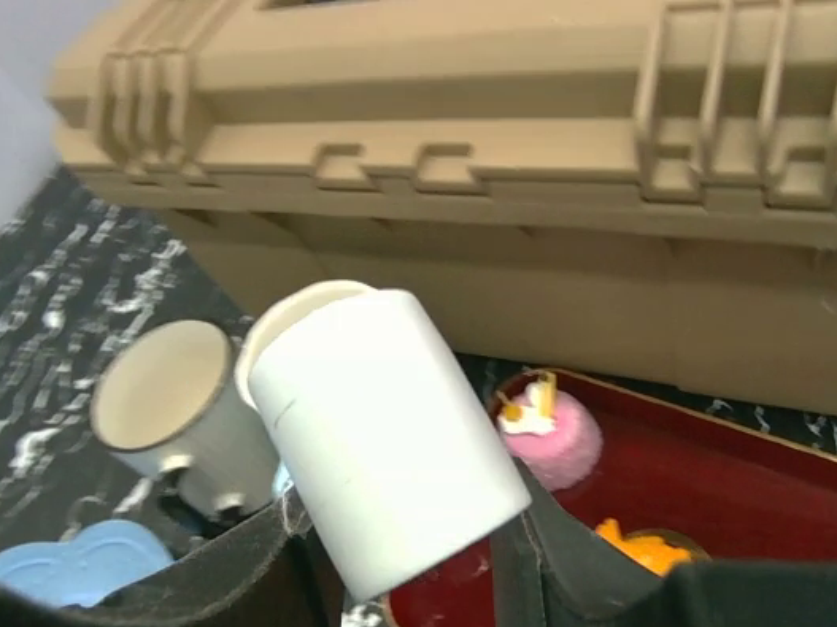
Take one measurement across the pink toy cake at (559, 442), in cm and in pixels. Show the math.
Real size ≈ 5.4 cm
Endpoints: (517, 397), (588, 472)
Size in pixels = √((588 − 517)² + (472 − 397)²) = 103 px
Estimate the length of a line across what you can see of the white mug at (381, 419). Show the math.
Real size ≈ 3.2 cm
Endpoints: (288, 471), (462, 376)
Size in pixels = √((462 − 288)² + (471 − 376)²) = 198 px
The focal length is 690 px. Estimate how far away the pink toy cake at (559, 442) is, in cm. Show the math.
Depth = focal length × real size / size in pixels = 690 × 5.4 / 103 = 36.2 cm
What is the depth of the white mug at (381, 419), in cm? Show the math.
Depth = focal length × real size / size in pixels = 690 × 3.2 / 198 = 11.2 cm
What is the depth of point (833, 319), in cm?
27.9
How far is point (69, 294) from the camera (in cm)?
61.6
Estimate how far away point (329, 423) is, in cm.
10.4
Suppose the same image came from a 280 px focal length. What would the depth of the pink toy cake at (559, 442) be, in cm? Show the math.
Depth = focal length × real size / size in pixels = 280 × 5.4 / 103 = 14.7 cm
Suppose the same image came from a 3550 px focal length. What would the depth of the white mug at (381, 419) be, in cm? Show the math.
Depth = focal length × real size / size in pixels = 3550 × 3.2 / 198 = 57.4 cm
